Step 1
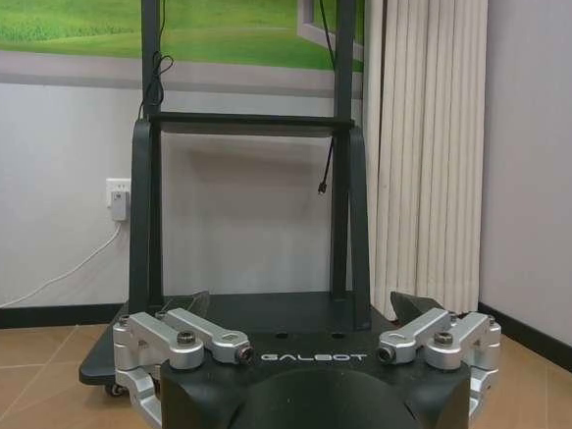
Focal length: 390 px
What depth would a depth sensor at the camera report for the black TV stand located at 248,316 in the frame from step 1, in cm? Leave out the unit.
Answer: 100.8
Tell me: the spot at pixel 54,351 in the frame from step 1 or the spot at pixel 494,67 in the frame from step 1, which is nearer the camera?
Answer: spot at pixel 54,351 in the frame from step 1
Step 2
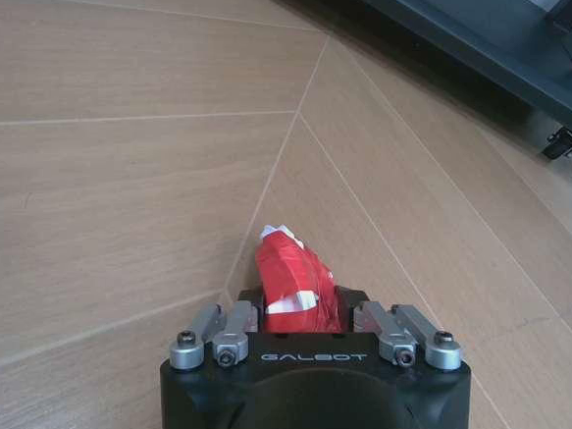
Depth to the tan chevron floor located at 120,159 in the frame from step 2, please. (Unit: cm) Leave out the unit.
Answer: 23.9
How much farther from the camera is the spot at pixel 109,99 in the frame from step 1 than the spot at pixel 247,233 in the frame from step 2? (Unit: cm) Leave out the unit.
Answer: 83.9
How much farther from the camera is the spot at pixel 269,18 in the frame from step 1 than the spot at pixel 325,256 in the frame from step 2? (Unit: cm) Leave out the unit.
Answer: 87.8
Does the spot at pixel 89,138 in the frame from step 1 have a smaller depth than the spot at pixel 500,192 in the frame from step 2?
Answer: No.
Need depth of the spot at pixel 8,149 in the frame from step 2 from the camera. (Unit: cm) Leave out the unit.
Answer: 21.1
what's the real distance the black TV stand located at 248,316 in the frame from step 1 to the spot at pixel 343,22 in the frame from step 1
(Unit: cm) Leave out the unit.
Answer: 84.5
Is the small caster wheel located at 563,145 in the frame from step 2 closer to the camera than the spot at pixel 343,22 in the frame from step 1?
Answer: Yes.
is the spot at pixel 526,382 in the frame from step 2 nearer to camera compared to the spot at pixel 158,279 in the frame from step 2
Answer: No.
